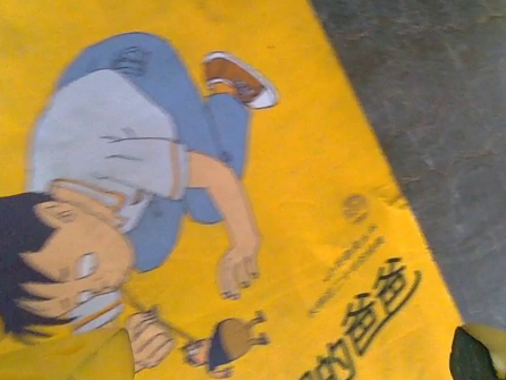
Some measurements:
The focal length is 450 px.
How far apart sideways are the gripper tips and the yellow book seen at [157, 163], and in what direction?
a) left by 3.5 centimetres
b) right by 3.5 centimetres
a) left by 3.5 centimetres

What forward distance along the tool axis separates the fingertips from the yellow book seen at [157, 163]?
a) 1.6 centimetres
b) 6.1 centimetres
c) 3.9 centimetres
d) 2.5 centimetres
c) 3.9 centimetres

